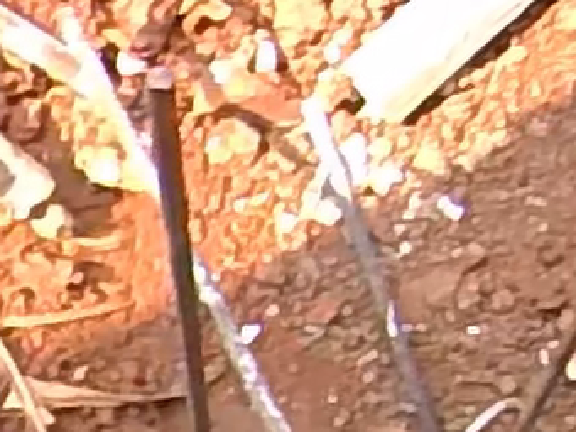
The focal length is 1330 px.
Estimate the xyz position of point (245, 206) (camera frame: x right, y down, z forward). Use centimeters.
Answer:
(-3.4, -0.8, 107.1)

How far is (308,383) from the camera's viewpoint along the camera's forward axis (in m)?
1.094

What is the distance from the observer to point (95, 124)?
3.342 feet

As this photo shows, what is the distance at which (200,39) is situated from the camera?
1054 mm

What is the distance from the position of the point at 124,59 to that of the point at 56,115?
0.224 ft

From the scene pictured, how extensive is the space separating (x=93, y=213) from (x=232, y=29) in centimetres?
18.6

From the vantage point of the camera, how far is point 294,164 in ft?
3.501

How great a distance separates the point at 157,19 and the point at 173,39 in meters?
0.025

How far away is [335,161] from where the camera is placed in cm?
106.7

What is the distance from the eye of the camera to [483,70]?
1.076 metres

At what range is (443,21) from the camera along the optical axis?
1.048m

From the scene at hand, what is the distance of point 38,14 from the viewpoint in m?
1.007

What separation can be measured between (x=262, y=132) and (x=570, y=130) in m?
0.250

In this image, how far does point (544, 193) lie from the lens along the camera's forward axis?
1.097 meters

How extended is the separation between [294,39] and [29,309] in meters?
0.304

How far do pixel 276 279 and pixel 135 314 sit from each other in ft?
0.391

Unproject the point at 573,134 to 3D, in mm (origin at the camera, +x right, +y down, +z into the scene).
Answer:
(231, -67, 1094)

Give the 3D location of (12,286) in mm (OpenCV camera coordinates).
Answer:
(-209, 53, 998)
